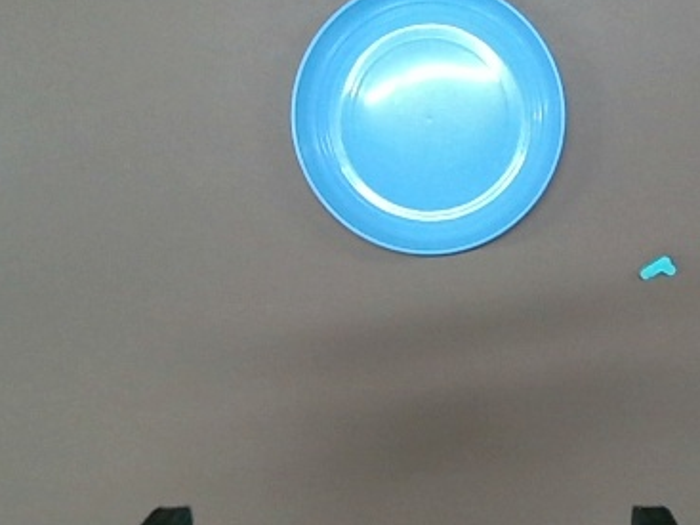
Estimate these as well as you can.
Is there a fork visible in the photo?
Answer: No, there is no fork visible in the photo.
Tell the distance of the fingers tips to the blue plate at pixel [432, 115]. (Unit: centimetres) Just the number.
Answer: 41.4
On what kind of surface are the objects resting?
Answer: A plain, flat, greyish-brown surface.
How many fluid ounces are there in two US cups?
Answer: There are 16 US fluid ounces in two US cups.
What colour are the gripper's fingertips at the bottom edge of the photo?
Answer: Black.
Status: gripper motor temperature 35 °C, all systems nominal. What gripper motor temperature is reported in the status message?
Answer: The reported gripper motor temperature is 35 °C.
